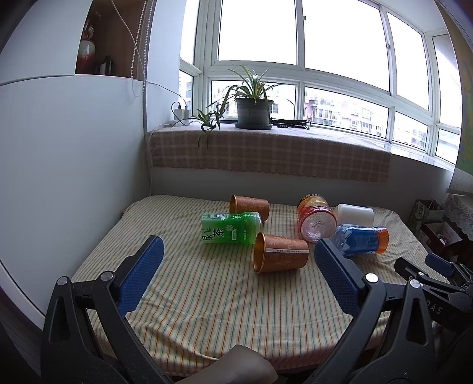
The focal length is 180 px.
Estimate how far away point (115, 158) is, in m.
0.446
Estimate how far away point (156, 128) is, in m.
0.626
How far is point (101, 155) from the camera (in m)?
0.386
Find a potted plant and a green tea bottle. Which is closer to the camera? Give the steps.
Potted plant: at (253, 105), depth: about 60.3 cm
Green tea bottle: at (242, 228), depth: about 33.5 cm
Depths: 33.5 < 60.3
Closer: green tea bottle
